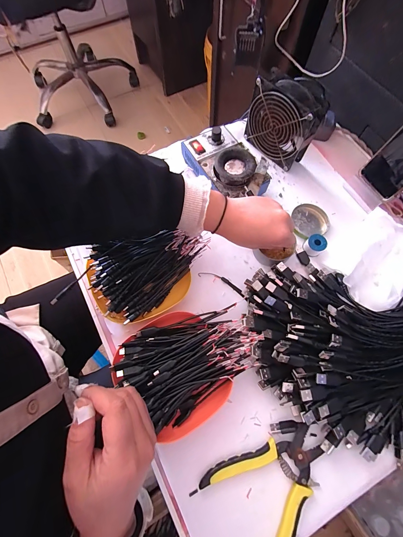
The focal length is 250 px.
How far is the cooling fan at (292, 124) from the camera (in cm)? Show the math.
Opposite edges: (314, 80), (268, 159)
True size ≈ 16.1 cm
Size in pixels = √((314 - 268)² + (159 - 80)²) = 91 px
Depth = focal length × true size / size in pixels = 250 × 16.1 / 91 = 44.2 cm
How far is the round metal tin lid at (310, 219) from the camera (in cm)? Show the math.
Opposite edges: (292, 221), (329, 221)
True size ≈ 6.4 cm
Size in pixels = 329 - 292 = 37 px
Depth = focal length × true size / size in pixels = 250 × 6.4 / 37 = 43.2 cm
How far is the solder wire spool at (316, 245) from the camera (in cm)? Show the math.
Opposite edges: (306, 253), (325, 237)
True size ≈ 4.0 cm
Size in pixels = √((325 - 306)² + (253 - 237)²) = 25 px
Depth = focal length × true size / size in pixels = 250 × 4.0 / 25 = 40.0 cm
